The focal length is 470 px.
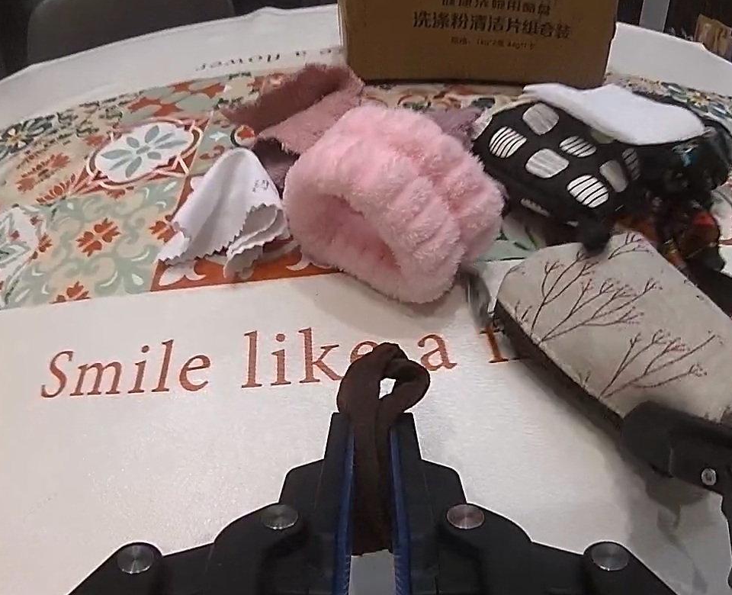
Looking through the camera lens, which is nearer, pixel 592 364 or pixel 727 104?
pixel 592 364

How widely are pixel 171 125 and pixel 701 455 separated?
37.3cm

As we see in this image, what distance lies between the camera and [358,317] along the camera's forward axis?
0.615ft

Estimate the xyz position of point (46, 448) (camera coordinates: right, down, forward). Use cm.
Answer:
(-12.4, 5.8, 14.4)

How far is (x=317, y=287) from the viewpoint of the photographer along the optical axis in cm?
19.9

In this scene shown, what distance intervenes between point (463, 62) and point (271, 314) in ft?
0.91

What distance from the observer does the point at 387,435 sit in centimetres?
10.6

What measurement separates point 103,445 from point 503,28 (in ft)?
1.25

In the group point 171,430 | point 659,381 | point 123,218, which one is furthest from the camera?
point 123,218

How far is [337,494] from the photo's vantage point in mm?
88

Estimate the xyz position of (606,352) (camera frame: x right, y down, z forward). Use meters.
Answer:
(0.077, 0.017, 0.136)

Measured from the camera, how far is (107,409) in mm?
158

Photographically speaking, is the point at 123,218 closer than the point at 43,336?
No

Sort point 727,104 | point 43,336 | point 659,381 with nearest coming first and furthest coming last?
point 659,381
point 43,336
point 727,104

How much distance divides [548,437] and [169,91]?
41.5cm

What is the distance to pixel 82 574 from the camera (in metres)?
0.11

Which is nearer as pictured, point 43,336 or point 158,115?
point 43,336

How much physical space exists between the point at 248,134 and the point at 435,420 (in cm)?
23.6

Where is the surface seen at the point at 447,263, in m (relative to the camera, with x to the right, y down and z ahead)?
(0.030, -0.012, 0.169)

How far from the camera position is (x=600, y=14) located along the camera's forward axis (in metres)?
0.30

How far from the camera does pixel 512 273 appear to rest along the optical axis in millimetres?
173

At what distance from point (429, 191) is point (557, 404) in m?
0.09

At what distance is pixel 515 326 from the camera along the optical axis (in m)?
0.17
